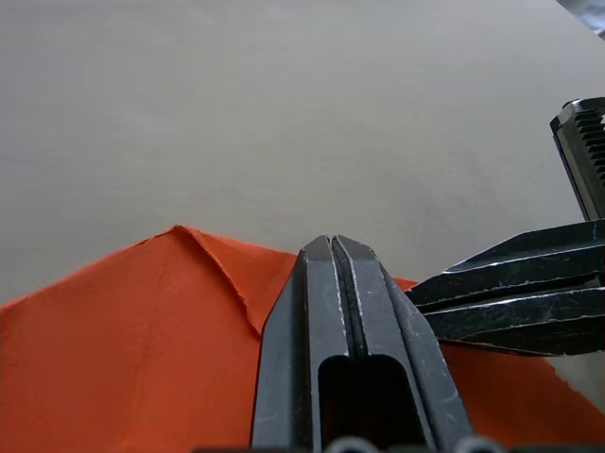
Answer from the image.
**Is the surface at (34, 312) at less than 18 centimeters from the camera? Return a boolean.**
True

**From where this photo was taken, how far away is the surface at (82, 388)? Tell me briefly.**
The camera sees the surface at (82, 388) at a depth of 7.3 centimeters.

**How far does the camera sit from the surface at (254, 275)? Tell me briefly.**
The camera is separated from the surface at (254, 275) by 9.4 centimeters.

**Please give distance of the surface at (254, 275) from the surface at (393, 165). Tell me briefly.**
The distance from the surface at (254, 275) to the surface at (393, 165) is 8.1 centimeters.

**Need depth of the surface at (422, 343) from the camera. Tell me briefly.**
From where the picture was taken, the surface at (422, 343) is about 6.2 centimeters away.

